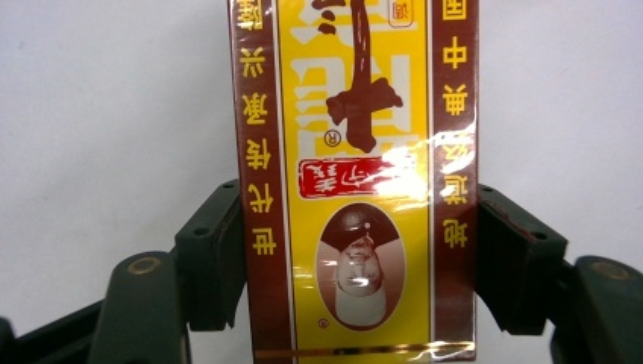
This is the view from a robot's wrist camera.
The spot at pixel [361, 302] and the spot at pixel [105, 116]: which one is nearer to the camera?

the spot at pixel [361, 302]

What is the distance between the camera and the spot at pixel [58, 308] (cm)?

approximately 13.1 cm

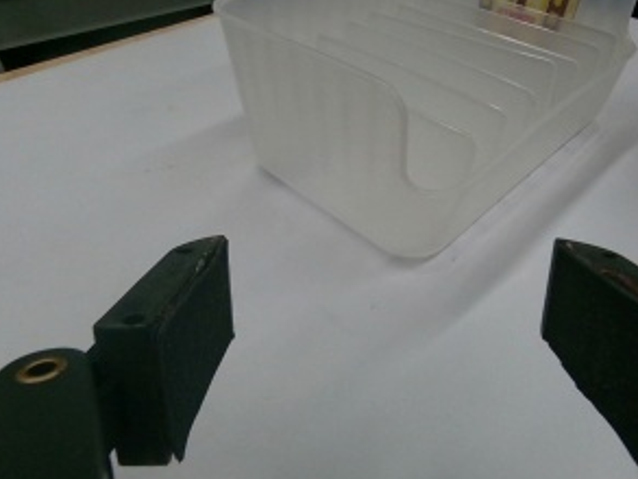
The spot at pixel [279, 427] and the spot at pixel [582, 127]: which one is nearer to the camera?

the spot at pixel [279, 427]

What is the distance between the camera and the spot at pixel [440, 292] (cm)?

approximately 21.7 cm

